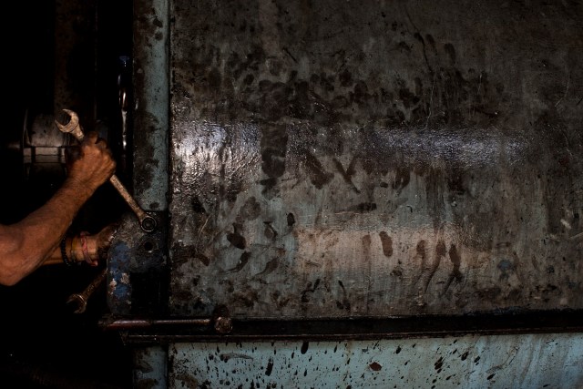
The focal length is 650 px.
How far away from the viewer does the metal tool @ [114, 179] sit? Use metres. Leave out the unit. 1.35
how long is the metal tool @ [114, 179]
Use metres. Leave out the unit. 0.31
